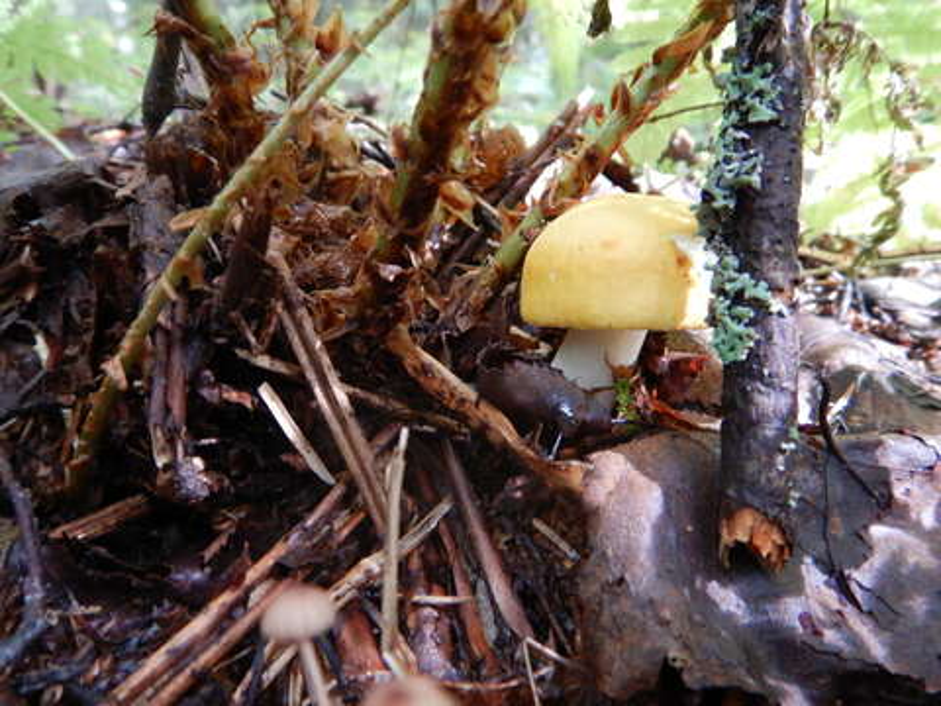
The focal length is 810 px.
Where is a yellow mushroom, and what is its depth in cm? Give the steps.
Position in the image: (616, 281)
Edges: (553, 359), (693, 216)
Apparent span = √((693 − 553)² + (359 − 216)²) = 200 px
True span ≈ 5.1 cm
Depth = focal length × true span ÷ apparent span = 810 × 5.1 ÷ 200 = 20.7 cm
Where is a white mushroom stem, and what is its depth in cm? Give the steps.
Position in the image: (596, 355)
Edges: (555, 367), (645, 336)
Apparent span = √((645 − 555)² + (367 − 336)²) = 95 px
True span ≈ 2.8 cm
Depth = focal length × true span ÷ apparent span = 810 × 2.8 ÷ 95 = 23.9 cm
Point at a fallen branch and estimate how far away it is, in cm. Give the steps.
Position in the image: (479, 412)
Edges: (389, 338), (577, 491)
Apparent span = √((577 − 389)² + (491 − 338)²) = 242 px
True span ≈ 6.1 cm
Depth = focal length × true span ÷ apparent span = 810 × 6.1 ÷ 242 = 20.4 cm
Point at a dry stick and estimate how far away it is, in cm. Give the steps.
Position in the image: (330, 397)
Edges: (273, 255), (385, 526)
Apparent span = √((385 − 273)² + (526 − 255)²) = 293 px
True span ≈ 7.3 cm
Depth = focal length × true span ÷ apparent span = 810 × 7.3 ÷ 293 = 20.2 cm
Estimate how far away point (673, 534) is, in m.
0.185
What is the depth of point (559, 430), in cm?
21.1
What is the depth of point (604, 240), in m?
0.206
